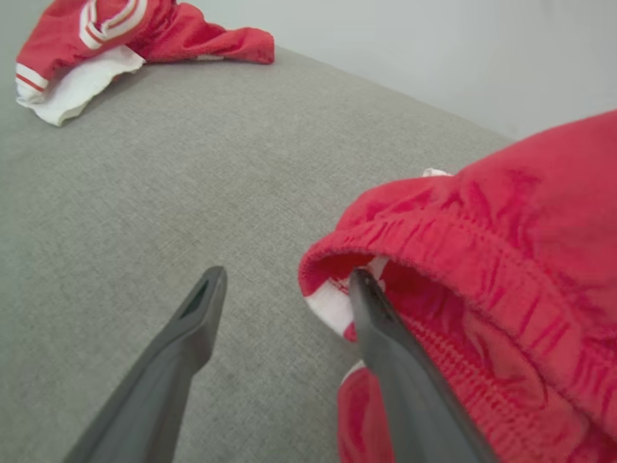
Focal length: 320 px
For this image, determine the depth of the spot at (245, 296). Give it in cm. Round it.
I'd estimate 15 centimeters.

Tell me the distance between the spot at (243, 302) and the spot at (545, 67). Give it in cm. Round it.
~46 centimeters

closer one? the spot at (391, 111) / the spot at (545, 67)
The spot at (391, 111) is nearer.

Tell me the distance from the viewpoint to the spot at (243, 302). Give it in cm. Round it.
The depth is 15 centimeters.

distance from camera to the spot at (349, 348), in cm? Round it.
Its depth is about 14 centimeters.

